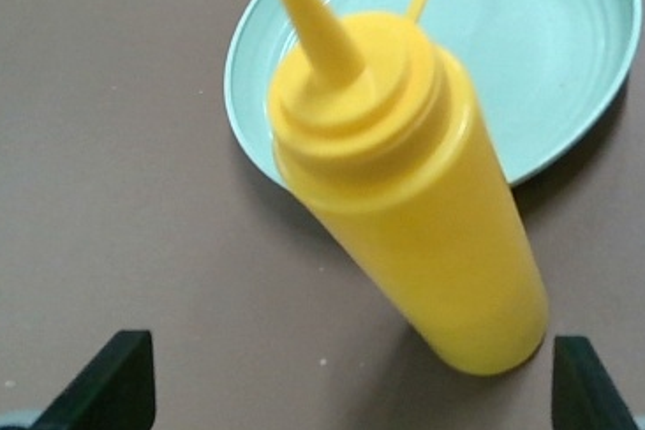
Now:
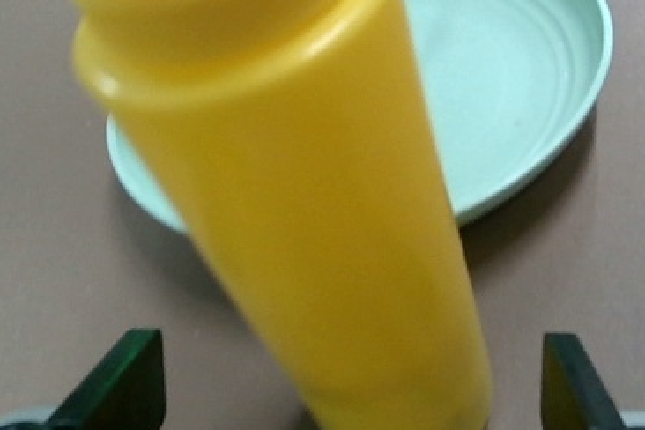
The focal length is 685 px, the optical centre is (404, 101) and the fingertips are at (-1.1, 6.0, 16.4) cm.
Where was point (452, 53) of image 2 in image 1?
[503, 18]
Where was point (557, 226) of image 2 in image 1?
[596, 174]
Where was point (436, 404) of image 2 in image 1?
[508, 332]
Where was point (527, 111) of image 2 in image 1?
[570, 73]
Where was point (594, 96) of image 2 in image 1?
[627, 67]
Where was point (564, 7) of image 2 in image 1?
out of view
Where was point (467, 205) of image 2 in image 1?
[524, 172]
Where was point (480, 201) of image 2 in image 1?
[533, 168]
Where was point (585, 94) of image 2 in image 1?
[619, 65]
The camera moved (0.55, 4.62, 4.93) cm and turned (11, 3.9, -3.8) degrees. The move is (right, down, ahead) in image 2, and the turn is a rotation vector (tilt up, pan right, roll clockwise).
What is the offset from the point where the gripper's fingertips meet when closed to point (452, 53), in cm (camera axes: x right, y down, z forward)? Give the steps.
Same point in image 1: (503, 18)
Lens distortion: small
Corrected for the turn = (503, 18) rotated by (-11, -3.9, 3.8) degrees = (456, 155)
Shift in y = 155 − 53 = 102 px
Pixels from centre = 155 − 101 = 54 px
Depth = (focal length × move down − pixels from centre × move ahead) / shift = (685 × 4.62 − 54 × 4.93) / 102 = (3164.7 − 266.22) / 102 = 2898.48 / 102 = 28.4 cm
Right of the camera = (x − centre x) × depth / focal length = (452 − 404) × 28.4 / 685 = 2.0 cm
Down from the camera = (y − centre y) × depth / focal length = (53 − 101) × 28.4 / 685 = -2.0 cm
From the fingertips = (right, down, depth) − fingertips = (2.0, -2.0, 28.4) − (-1.1, 6.0, 16.4) = (3.1, -8.0, 12.0) cm
Would the fingertips close on that exact spot? no
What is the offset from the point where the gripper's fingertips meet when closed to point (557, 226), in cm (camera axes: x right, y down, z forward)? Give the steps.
Same point in image 1: (596, 174)
Lens distortion: small
Corrected for the turn = (596, 174) rotated by (-11, -3.9, 3.8) degrees = (544, 321)
Shift in y = 321 − 226 = 95 px
Pixels from centre = 321 − 101 = 220 px
Depth = (focal length × move down − pixels from centre × move ahead) / shift = (685 × 4.62 − 220 × 4.93) / 95 = (3164.7 − 1084.6) / 95 = 2080.1 / 95 = 21.9 cm
Right of the camera = (x − centre x) × depth / focal length = (557 − 404) × 21.9 / 685 = 4.9 cm
Down from the camera = (y − centre y) × depth / focal length = (226 − 101) × 21.9 / 685 = 4.0 cm
From the fingertips = (right, down, depth) − fingertips = (4.9, 4.0, 21.9) − (-1.1, 6.0, 16.4) = (6.0, -2.0, 5.5) cm
Would the fingertips close on that exact spot? no
